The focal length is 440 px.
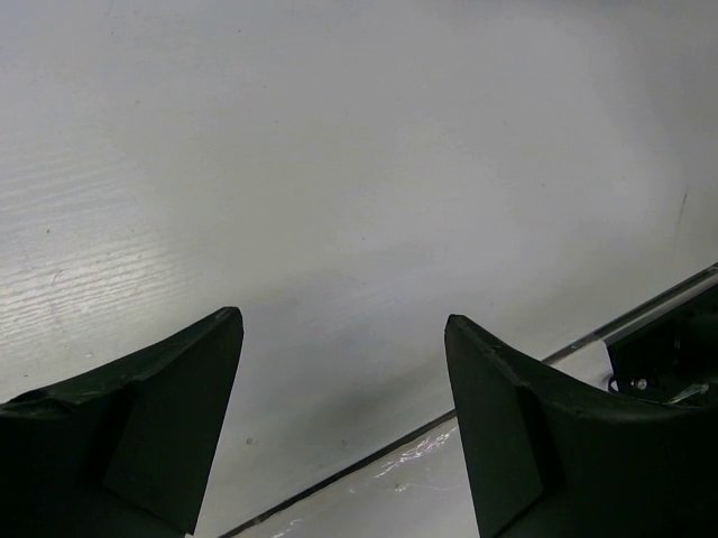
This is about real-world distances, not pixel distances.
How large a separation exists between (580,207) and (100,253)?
373 mm

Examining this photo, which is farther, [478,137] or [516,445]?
[478,137]

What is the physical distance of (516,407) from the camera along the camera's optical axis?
8.2 centimetres

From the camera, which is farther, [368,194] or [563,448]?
[368,194]

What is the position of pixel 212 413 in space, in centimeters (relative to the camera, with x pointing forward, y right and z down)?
(12.3, -4.1, 3.9)

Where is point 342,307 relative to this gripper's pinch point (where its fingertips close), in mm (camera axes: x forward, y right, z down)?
(149, -5, 7)

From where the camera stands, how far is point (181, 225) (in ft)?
0.863

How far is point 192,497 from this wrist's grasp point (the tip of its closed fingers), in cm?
6.7

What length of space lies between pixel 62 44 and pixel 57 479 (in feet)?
0.897

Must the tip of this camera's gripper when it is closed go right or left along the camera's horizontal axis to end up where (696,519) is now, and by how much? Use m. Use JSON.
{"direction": "right", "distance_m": 0.040}

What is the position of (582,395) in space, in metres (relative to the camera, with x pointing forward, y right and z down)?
(0.080, 0.041, 0.022)

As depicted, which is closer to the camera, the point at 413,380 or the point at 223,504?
the point at 223,504

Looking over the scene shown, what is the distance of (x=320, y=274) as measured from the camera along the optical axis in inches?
11.57

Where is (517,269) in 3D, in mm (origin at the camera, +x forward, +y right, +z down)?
(357, 129, -3)

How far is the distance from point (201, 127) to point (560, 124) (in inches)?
11.84

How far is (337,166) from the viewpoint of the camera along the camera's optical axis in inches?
11.96

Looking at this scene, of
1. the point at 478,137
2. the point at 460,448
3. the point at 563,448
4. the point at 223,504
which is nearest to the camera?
the point at 563,448

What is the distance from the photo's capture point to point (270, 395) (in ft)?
0.905

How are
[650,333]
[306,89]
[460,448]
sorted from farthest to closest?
[650,333] > [460,448] > [306,89]

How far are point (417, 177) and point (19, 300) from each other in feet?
0.846

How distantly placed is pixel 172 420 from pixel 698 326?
461mm

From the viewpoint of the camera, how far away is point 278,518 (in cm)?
26.9

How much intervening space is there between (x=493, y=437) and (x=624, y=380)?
35.1 cm

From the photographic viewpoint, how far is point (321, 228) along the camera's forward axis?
0.296 meters

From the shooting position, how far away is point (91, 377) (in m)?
0.087

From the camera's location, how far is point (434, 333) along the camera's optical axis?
32.4 centimetres

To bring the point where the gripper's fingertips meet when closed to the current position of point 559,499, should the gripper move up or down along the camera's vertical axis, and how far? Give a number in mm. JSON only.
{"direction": "down", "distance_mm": 18}
